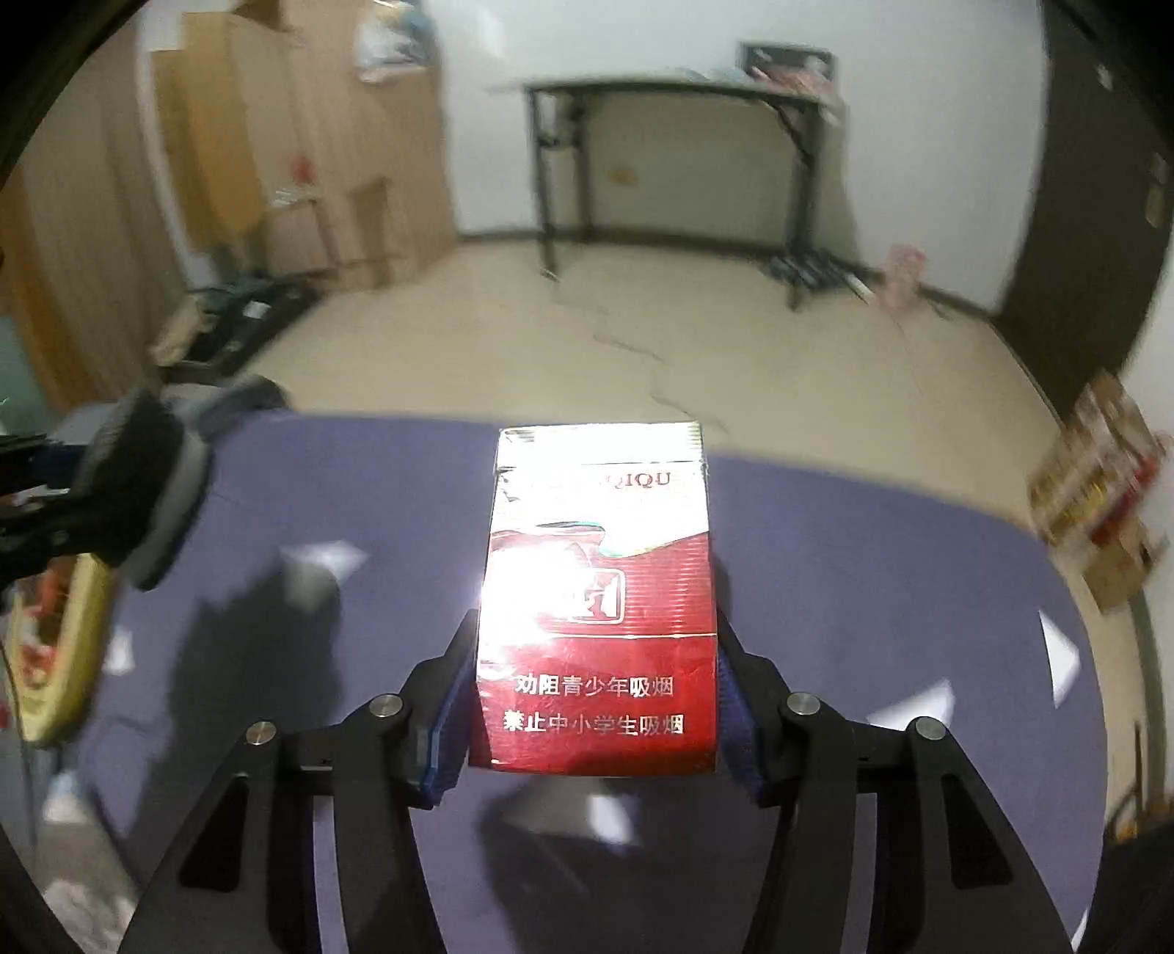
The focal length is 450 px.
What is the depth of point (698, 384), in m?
1.169
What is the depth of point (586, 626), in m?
0.098
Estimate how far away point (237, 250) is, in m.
1.371
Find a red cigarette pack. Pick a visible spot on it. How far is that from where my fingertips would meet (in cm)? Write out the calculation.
Where the fingertips would meet: pixel (590, 629), depth ≈ 12.9 cm
Red cigarette pack: pixel (596, 641), depth ≈ 9.7 cm
Forward = object depth − fingertip depth = 9.7 − 12.9 = -3.2 cm
Right of the fingertips ≈ 0.1 cm
Down from the fingertips ≈ -0.6 cm
Total distance = √(forward² + right² + down²) = √((-3.2)² + 0.1² + (-0.6)²) = 3.3 cm
